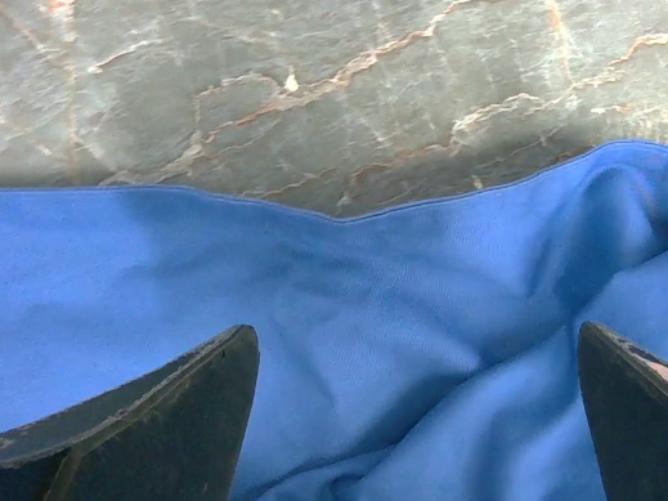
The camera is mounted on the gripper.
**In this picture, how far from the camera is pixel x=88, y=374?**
Depth: 20.1 cm.

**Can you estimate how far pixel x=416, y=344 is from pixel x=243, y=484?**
8.3 cm or so.

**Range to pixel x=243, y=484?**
Approximately 21.2 cm.

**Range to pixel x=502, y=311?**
20.7 cm or so.

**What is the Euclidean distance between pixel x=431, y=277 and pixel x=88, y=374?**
The distance is about 12.2 cm.

